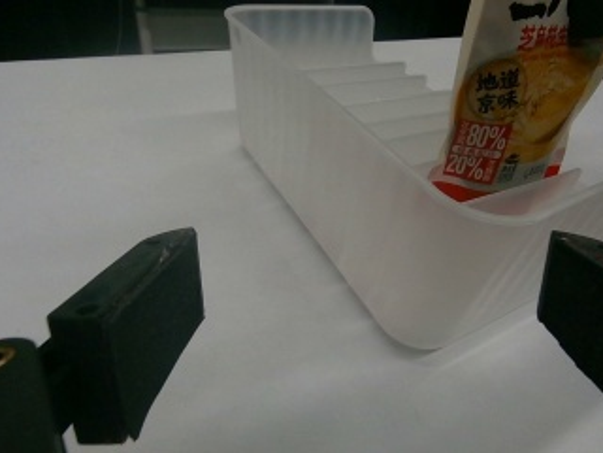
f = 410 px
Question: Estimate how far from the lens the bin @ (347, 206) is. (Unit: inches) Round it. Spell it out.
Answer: eight inches

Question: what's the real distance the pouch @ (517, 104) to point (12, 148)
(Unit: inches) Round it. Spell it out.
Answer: thirteen inches

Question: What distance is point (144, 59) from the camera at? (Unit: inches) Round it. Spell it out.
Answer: seventeen inches

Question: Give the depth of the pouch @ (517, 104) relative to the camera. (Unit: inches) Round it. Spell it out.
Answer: seven inches

